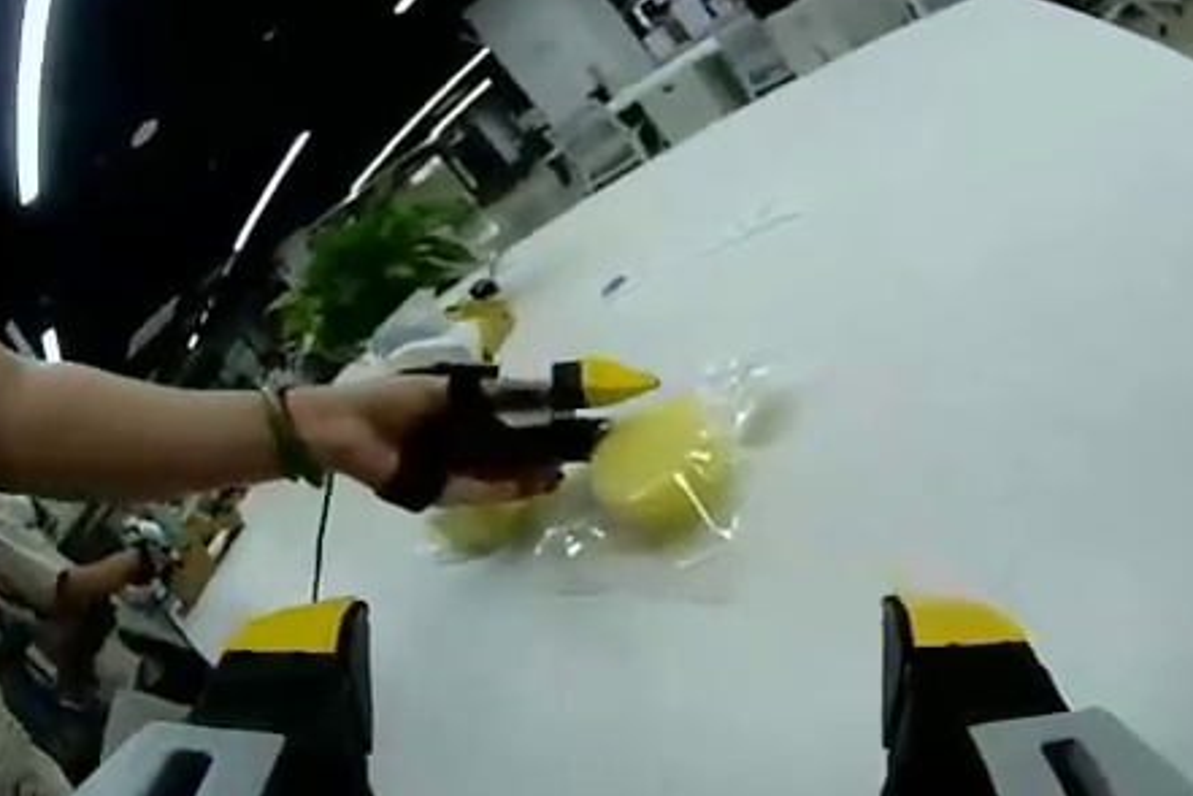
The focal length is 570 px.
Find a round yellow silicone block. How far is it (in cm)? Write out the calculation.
Location: (664, 461)
Endpoints: (598, 503), (726, 439)
Size in pixels = sqrt((726 - 598)**2 + (503 - 439)**2) = 143 px
Real size ~ 8.4 cm
Distance from the camera = focal length * real size / size in pixels = 570 * 8.4 / 143 = 33.5 cm
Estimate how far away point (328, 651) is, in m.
0.083
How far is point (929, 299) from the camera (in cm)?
32.2
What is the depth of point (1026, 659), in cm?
6.9
